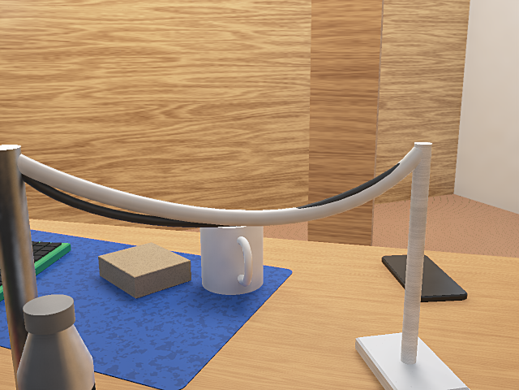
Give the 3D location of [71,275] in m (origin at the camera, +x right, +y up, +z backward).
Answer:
(-0.262, -0.113, -0.757)

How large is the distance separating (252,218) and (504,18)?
3.77 m

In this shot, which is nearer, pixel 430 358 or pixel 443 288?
pixel 430 358

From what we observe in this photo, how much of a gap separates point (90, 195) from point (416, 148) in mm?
270

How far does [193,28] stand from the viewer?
3128 millimetres

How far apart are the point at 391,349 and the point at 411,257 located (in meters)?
0.11

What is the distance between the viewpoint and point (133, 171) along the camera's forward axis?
10.416 feet

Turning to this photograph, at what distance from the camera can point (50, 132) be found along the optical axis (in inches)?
115.94

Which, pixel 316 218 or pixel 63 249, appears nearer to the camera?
pixel 316 218

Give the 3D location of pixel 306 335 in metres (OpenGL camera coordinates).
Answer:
(0.052, -0.153, -0.595)

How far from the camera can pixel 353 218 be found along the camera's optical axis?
2305 mm

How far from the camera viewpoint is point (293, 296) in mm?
691

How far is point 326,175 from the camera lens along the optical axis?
2.29m

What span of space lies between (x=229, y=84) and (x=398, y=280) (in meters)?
2.71

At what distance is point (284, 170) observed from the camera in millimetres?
3576

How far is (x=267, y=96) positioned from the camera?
340.8 centimetres

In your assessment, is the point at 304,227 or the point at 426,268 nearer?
the point at 426,268
